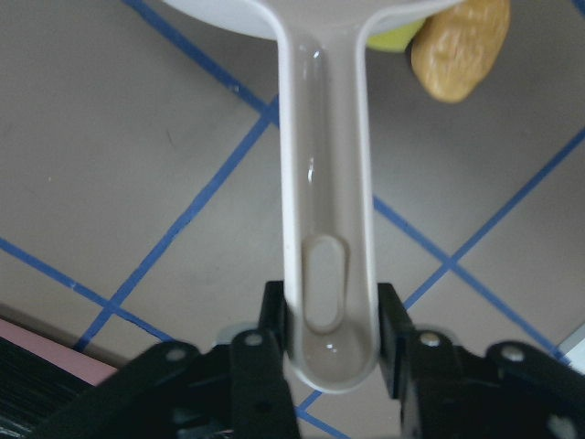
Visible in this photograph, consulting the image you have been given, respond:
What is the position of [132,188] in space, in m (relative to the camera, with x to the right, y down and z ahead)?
(-0.139, -0.025, 0.357)

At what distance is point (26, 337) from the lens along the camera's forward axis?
0.384m

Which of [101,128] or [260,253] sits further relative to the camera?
[260,253]

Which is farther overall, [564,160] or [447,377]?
[564,160]

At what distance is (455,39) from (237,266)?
25.2 cm

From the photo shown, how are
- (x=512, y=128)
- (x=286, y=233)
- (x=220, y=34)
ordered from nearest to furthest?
(x=286, y=233) → (x=220, y=34) → (x=512, y=128)

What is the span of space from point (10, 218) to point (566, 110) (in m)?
0.492

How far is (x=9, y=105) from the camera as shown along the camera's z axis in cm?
32.7

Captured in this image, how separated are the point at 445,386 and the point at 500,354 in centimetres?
2.4

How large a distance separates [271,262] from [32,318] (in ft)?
0.722

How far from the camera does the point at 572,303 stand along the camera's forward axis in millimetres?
438

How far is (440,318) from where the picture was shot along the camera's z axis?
42.4 cm

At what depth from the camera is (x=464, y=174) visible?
38.7cm

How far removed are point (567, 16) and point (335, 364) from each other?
37.7 cm

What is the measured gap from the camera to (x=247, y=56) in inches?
13.12

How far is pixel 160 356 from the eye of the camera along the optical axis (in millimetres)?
103

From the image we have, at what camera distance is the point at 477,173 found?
1.275ft

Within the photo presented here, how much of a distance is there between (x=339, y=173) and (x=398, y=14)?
66mm

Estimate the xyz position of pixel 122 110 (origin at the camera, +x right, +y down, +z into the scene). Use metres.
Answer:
(-0.140, -0.087, 0.339)

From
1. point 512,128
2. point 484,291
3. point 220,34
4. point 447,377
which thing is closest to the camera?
point 447,377

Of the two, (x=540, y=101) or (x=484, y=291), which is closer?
(x=540, y=101)

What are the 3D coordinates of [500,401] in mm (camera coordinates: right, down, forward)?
(50, 45, 103)

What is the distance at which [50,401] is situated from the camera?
388mm
